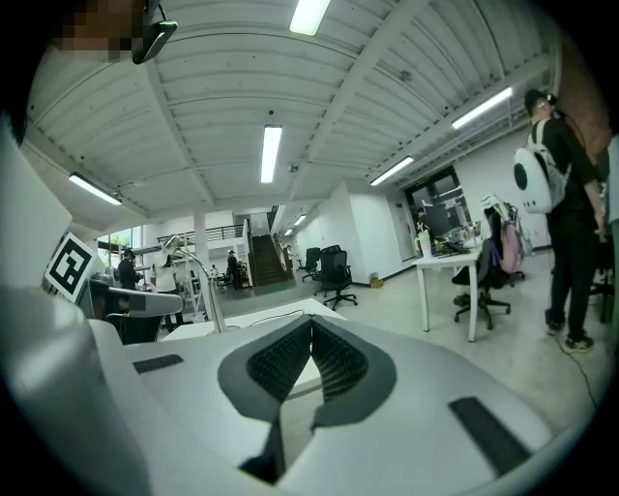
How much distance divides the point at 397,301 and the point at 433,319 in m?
0.850

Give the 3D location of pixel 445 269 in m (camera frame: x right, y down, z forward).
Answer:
(3.260, 0.605, 2.777)

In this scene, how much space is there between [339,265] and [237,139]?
9.325 ft

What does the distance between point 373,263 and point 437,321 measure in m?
2.275

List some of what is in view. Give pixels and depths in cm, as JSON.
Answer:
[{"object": "lamp", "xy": [217, 310], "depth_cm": 45.6}]

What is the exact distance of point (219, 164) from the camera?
2085 millimetres

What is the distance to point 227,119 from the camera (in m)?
1.363

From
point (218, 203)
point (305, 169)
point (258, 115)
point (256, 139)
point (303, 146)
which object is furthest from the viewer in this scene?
point (218, 203)

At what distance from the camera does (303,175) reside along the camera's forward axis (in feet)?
9.413

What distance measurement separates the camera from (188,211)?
116.83 inches

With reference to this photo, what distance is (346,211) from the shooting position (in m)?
3.711

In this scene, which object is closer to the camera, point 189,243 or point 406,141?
point 406,141

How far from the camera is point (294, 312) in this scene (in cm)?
67.3

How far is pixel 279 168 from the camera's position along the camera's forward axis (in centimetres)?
271.7

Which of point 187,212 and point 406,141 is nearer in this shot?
point 406,141

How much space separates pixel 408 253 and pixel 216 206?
564.0 centimetres

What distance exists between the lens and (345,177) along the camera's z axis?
3.592 metres

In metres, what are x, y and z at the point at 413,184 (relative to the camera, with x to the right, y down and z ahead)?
(3.317, -1.969, 3.968)
